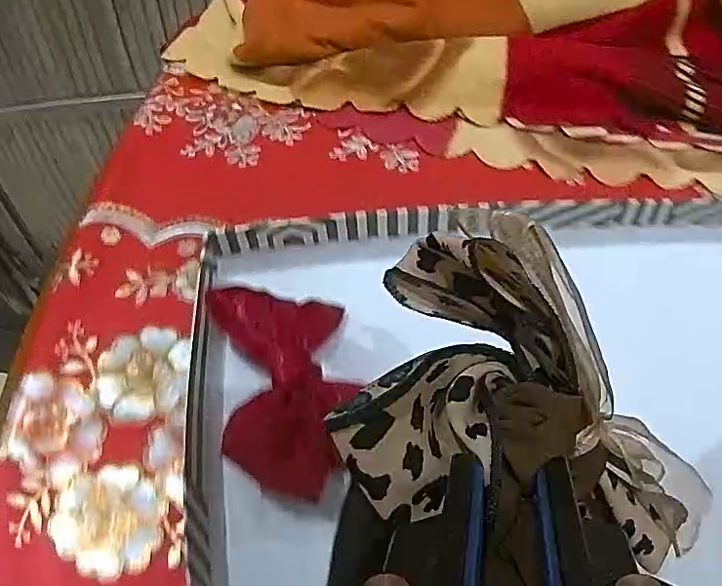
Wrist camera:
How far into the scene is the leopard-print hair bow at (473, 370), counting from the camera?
About 5.0 in

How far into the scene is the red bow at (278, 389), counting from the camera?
About 10.0 in

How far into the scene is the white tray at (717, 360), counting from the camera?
About 10.8 in

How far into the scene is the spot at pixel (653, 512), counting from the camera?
About 4.8 in

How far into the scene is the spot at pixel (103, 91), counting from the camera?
About 31.6 in

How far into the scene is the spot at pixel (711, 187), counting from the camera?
About 13.7 in

